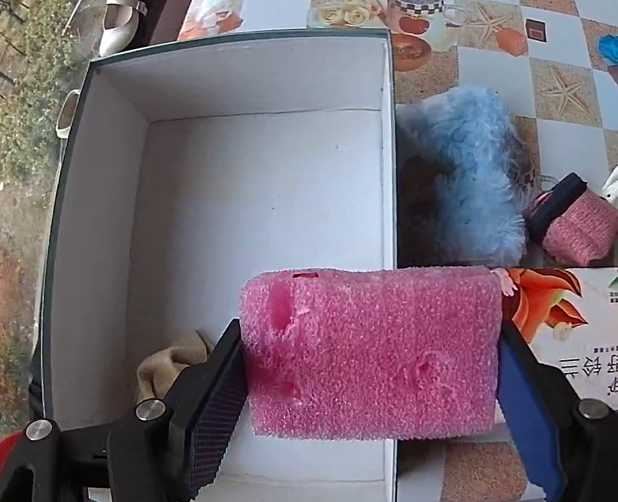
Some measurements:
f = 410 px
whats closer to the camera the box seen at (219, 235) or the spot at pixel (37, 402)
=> The nearer one is the box seen at (219, 235).
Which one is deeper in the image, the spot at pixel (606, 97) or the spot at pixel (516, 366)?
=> The spot at pixel (606, 97) is the more distant one.
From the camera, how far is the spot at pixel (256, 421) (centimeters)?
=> It's roughly 11.3 centimetres from the lens.
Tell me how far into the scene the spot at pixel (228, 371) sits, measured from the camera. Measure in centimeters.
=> About 9.7 centimetres from the camera.
